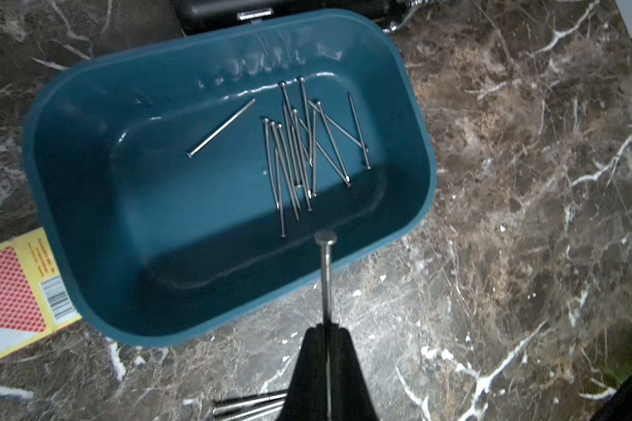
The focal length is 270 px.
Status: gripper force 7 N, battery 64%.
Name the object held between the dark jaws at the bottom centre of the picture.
It is a metal nail.
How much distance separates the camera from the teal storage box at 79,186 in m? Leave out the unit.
0.183
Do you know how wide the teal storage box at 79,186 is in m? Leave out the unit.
0.167
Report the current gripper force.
The gripper force is 7 N.
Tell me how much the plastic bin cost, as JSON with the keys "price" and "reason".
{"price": null, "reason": "The photo does not show what the bin cost."}
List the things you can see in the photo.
I can see a blue-teal bin with nails in it, a nail held in a dark gripper, more metal rods or nails at the bottom edge, a red, yellow and white matchbox-like item with a barcode, a black object at the top, and a brown marbled surface.
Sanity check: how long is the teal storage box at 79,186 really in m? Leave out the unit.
0.249
